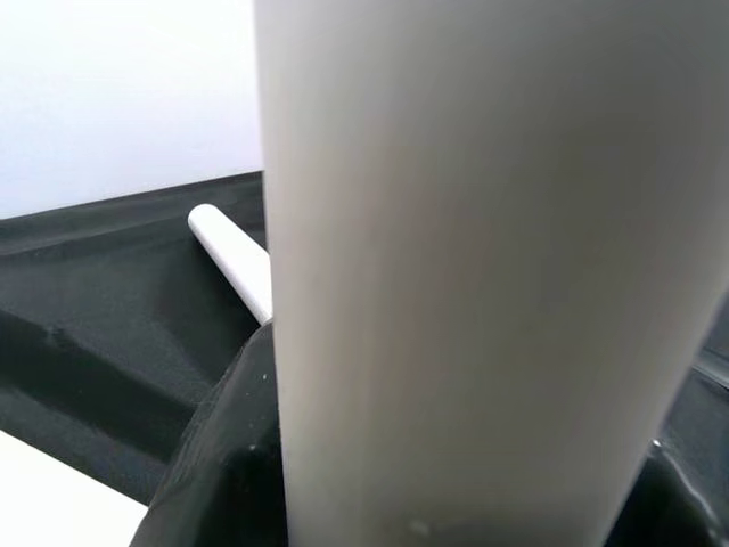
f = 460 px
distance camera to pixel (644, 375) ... 6 cm
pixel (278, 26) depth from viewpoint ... 5 cm
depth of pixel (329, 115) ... 5 cm
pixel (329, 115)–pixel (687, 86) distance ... 3 cm
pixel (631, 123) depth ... 4 cm
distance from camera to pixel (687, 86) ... 4 cm
